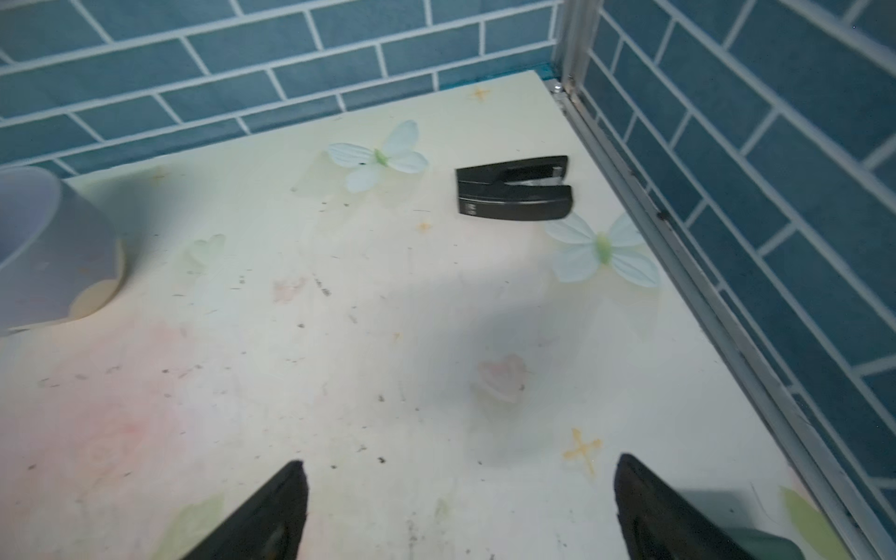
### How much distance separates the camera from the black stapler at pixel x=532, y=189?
Roughly 27cm.

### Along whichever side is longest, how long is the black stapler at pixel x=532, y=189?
Roughly 10cm.

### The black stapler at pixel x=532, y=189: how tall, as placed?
Roughly 3cm.

